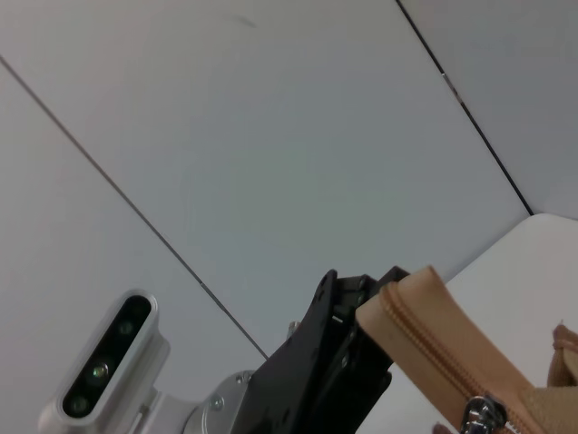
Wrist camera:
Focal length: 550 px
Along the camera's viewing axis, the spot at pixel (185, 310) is 68 centimetres out.
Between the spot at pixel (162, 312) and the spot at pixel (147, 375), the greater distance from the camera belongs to the spot at pixel (162, 312).
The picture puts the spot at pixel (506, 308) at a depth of 62 centimetres.
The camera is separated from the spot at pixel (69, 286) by 65 centimetres.
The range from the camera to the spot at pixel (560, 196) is 67 centimetres.
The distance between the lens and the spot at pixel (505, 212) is 75 centimetres.
